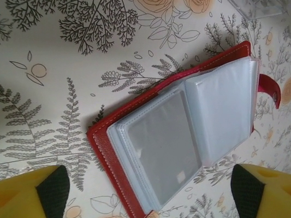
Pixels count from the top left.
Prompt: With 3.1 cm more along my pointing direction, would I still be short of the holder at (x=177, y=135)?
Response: yes

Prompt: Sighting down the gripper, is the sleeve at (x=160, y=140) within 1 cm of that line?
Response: no

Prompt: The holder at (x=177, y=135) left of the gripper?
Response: no

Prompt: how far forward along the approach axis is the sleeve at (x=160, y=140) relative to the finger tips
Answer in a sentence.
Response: Depth-wise, along the approach, the sleeve at (x=160, y=140) lies in front of the fingers by 6.0 cm.

